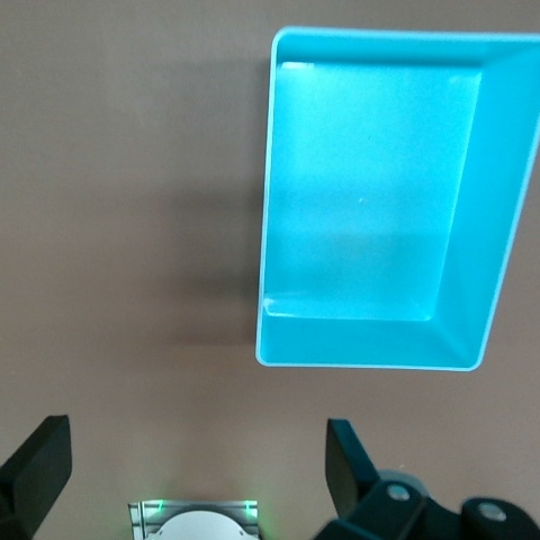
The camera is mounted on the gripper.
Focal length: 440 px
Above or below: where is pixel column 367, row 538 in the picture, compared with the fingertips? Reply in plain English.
Pixel column 367, row 538 appears below the fingertips in the picture.
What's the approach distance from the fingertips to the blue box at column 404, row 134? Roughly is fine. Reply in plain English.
Roughly 336 mm ahead of the tips.
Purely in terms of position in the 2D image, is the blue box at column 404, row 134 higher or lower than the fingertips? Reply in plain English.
In the 2D image, the blue box at column 404, row 134 appears higher than the fingertips.
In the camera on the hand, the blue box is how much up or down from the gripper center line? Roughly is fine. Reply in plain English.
Nudge it 174 mm up.
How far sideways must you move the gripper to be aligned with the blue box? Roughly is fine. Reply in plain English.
Around 206 mm right.
